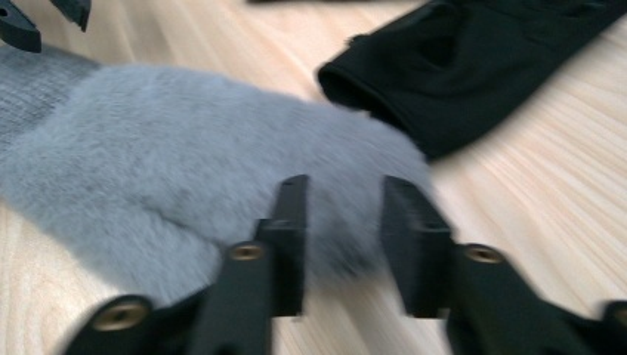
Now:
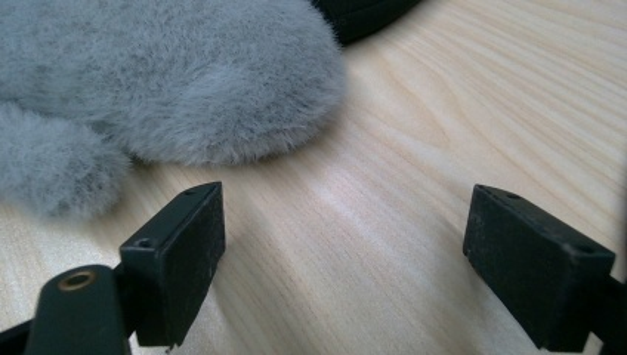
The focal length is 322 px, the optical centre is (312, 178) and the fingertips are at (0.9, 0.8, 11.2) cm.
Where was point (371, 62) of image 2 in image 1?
[456, 181]
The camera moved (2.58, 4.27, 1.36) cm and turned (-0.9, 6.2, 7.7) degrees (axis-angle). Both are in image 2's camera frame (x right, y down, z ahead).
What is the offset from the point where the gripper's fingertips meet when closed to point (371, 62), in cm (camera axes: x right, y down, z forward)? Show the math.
In image 1: (456, 181)
Lens distortion: small
With the camera's turn undone = (456, 181) rotated by (0.9, -6.2, -7.7) degrees = (415, 160)
Disparity in y = 160 - 62 = 98 px
Pixels from centre = 160 - 178 = -18 px
Depth = (focal length * move down - pixels from centre * move ahead) / disparity = (322 * 4.27 - (-18) * 1.36) / 98 = (1374.94 - (-24.48)) / 98 = 1399.42 / 98 = 14.3 cm
Right of the camera = (x - centre x) * depth / focal length = (371 - 312) * 14.3 / 322 = 2.6 cm
Down from the camera = (y - centre y) * depth / focal length = (62 - 178) * 14.3 / 322 = -5.2 cm
From the fingertips = (right, down, depth) - fingertips = (2.6, -5.2, 14.3) - (0.9, 0.8, 11.2) = (1.7, -6.0, 3.1) cm
Is that point where the fingertips would close? no
